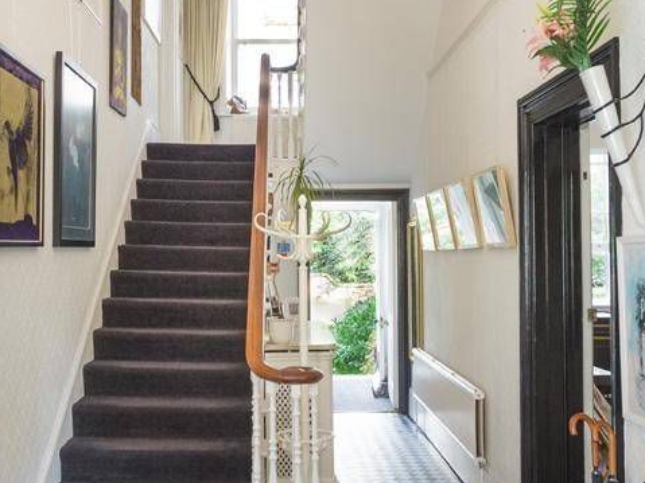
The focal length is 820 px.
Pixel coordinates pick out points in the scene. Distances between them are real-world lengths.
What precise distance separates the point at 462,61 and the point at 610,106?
2.97 meters

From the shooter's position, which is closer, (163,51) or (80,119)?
(80,119)

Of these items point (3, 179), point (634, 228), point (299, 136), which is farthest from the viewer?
point (299, 136)

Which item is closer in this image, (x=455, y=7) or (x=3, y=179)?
(x=3, y=179)

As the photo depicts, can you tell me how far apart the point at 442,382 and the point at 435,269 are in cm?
95

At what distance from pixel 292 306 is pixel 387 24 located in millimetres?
2573

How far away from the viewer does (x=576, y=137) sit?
395 cm

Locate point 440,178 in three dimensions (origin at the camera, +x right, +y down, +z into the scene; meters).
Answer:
(0.94, -0.50, 6.46)

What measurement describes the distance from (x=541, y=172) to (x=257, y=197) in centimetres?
181

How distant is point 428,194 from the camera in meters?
6.47

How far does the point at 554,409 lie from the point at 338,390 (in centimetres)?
687

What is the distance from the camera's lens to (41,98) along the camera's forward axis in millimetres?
3934

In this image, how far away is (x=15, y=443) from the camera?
379cm

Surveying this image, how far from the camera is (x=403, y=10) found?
258 inches

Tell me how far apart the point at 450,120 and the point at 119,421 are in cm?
315

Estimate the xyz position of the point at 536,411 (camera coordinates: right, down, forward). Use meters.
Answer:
(1.03, 0.81, 3.96)

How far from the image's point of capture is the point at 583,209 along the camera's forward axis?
396cm

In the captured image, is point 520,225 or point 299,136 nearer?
point 520,225

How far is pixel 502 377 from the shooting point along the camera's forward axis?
15.1 ft

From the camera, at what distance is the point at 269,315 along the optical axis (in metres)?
5.32

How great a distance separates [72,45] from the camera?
459 cm

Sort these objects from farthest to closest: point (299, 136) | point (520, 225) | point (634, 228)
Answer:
point (299, 136)
point (520, 225)
point (634, 228)

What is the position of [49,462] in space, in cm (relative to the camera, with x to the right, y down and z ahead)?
(-138, 112, 430)
